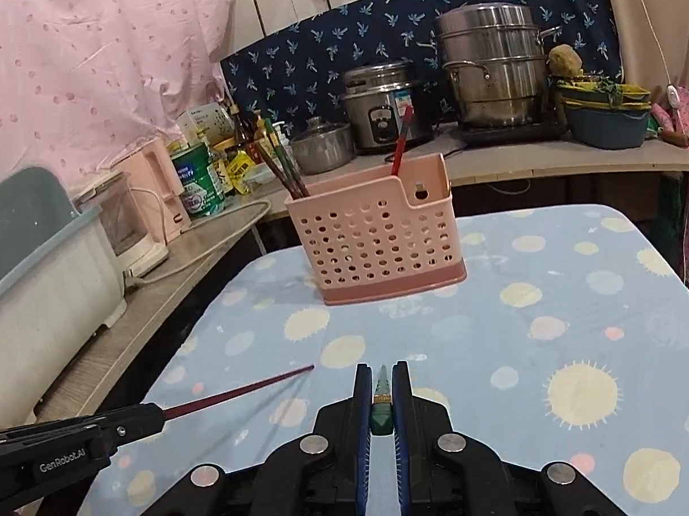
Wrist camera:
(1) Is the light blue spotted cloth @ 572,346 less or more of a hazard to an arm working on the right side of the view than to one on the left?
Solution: more
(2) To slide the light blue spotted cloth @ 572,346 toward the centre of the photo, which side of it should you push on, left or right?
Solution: right
